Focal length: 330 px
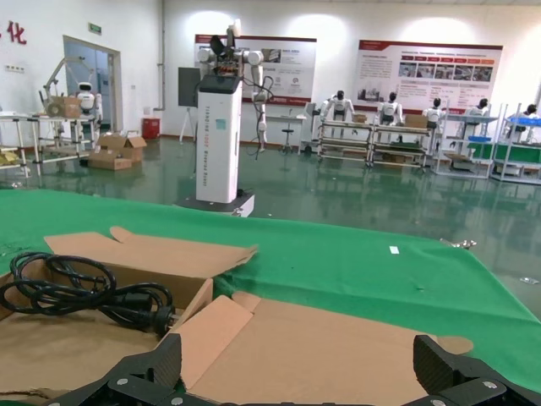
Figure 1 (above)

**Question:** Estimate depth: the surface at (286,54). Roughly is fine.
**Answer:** Looks like 6.2 m.

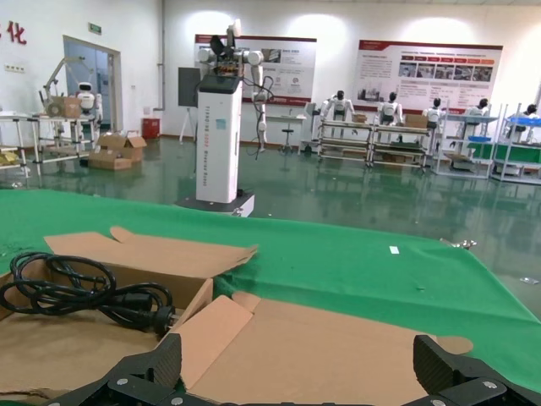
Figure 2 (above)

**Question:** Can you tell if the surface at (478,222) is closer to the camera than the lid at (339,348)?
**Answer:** no

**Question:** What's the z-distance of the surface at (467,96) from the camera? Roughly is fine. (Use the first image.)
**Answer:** It's 5.9 m away.

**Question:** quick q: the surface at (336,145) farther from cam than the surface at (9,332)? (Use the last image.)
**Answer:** yes

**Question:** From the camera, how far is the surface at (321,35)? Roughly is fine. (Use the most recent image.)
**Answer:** It's roughly 6.1 m from the lens.

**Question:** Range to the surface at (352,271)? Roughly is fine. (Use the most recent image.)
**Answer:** Approximately 0.6 m.

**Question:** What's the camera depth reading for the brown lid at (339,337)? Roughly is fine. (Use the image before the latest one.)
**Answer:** Maybe 0.4 m.

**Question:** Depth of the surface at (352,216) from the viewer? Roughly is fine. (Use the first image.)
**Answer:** I'd estimate 3.4 m.

